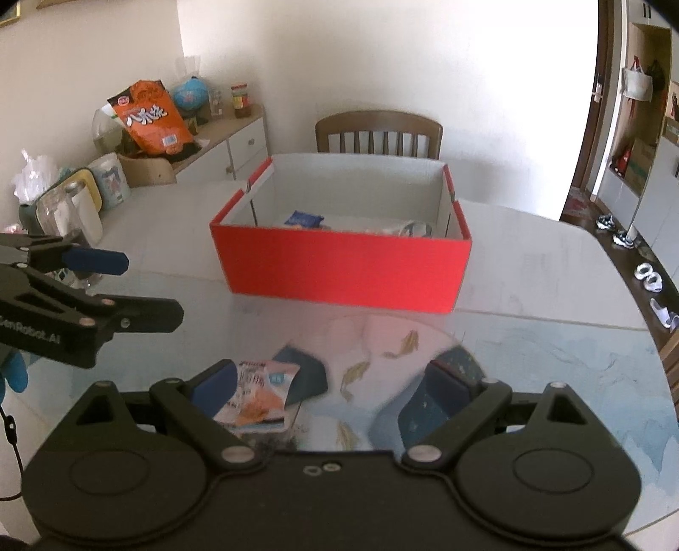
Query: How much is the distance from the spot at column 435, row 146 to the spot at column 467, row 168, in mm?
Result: 189 millimetres
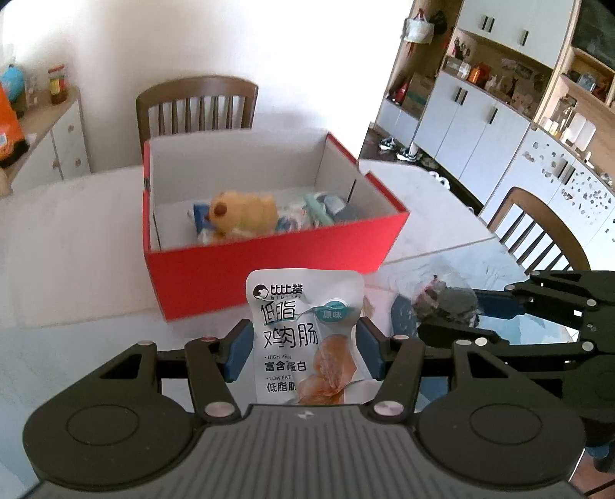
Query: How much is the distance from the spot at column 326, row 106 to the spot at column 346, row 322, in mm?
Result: 1233 millimetres
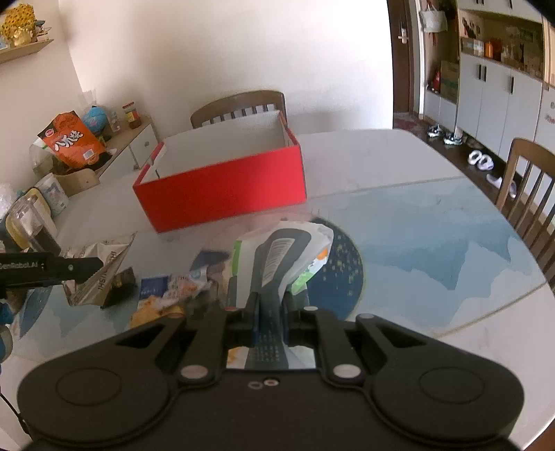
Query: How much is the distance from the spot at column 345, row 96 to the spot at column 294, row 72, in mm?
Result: 294 millimetres
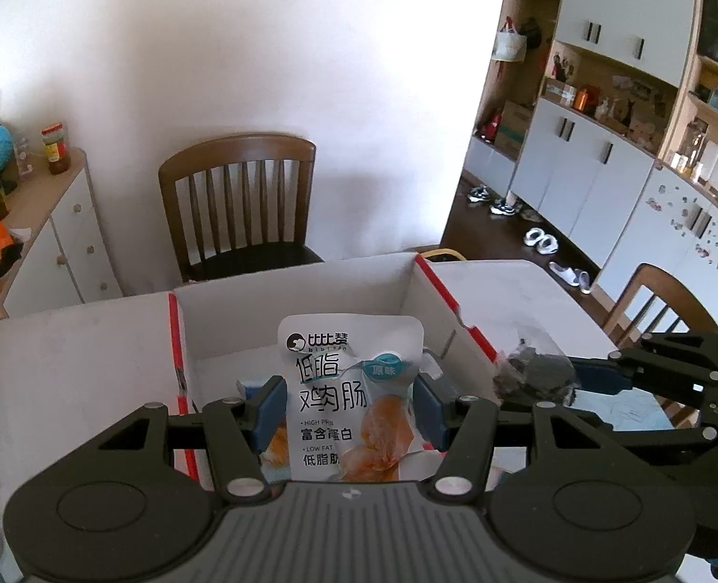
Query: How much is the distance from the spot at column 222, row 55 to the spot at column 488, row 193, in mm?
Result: 2365 millimetres
